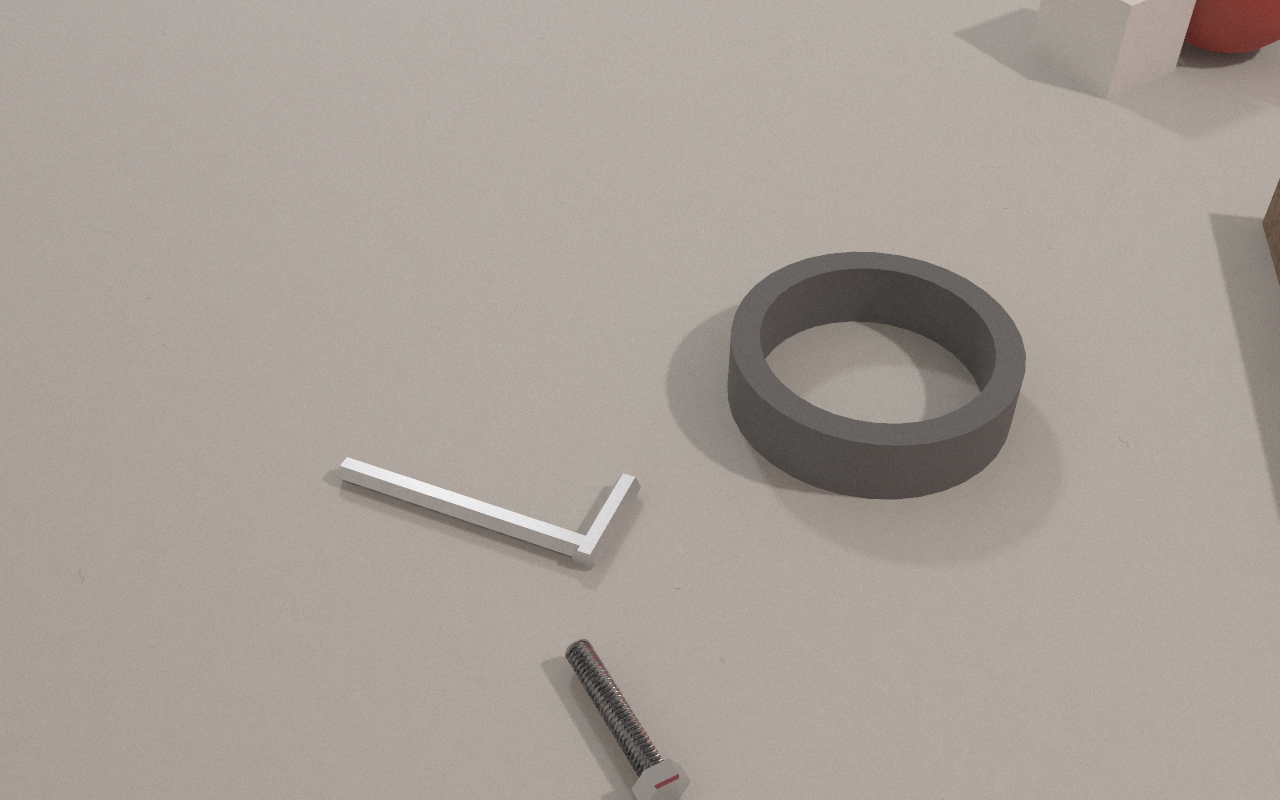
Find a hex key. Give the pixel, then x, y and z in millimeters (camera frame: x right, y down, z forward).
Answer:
[499, 517], at (-42, 35, 410)

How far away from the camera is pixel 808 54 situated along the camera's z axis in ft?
2.040

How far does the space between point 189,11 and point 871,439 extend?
42.0 cm

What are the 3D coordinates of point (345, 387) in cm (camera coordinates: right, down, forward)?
(-9.9, -0.4, 46.1)

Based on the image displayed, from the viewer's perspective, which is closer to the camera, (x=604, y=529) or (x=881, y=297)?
(x=604, y=529)

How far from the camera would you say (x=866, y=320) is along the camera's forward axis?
48.6 centimetres

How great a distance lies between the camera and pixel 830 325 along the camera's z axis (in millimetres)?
485

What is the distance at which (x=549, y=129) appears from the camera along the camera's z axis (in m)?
0.576

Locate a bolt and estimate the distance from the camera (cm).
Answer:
(626, 728), 35.4 cm

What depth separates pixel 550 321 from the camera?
0.486m

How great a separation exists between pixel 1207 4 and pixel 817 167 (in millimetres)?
191

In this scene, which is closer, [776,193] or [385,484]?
[385,484]

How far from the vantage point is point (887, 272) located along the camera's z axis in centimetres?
47.0

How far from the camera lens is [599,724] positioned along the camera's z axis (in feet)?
1.201

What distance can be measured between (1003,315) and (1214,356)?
8.3 centimetres

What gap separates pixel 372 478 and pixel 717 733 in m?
0.135

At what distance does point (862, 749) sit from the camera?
361 millimetres

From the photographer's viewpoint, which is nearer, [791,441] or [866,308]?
[791,441]

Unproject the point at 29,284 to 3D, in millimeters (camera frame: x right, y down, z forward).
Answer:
(-224, -42, 500)
